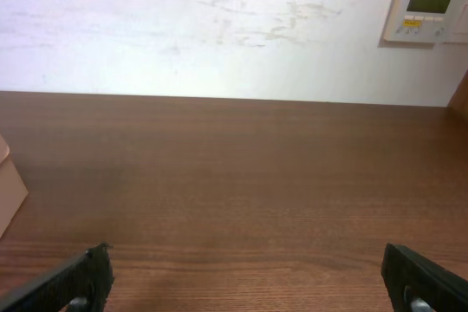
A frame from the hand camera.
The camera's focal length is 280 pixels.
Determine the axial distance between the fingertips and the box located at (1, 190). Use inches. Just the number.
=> 6.8
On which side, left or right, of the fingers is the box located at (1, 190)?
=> left
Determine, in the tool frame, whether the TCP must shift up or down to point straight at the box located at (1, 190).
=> down
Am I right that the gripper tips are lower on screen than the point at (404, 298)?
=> no
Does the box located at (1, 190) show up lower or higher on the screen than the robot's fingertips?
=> higher
